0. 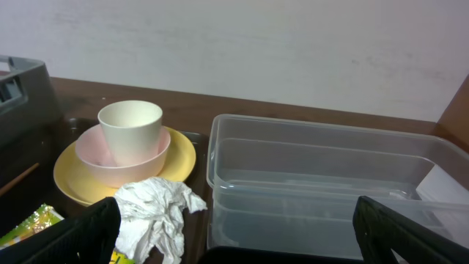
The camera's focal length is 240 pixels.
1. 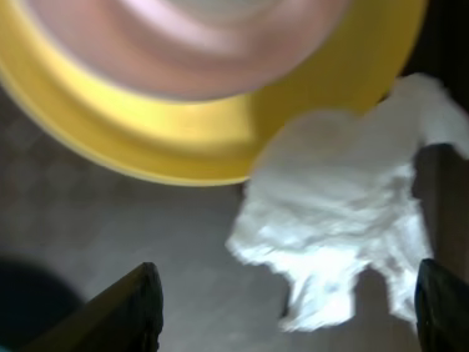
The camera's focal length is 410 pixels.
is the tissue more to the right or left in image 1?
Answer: right
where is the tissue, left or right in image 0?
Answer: left
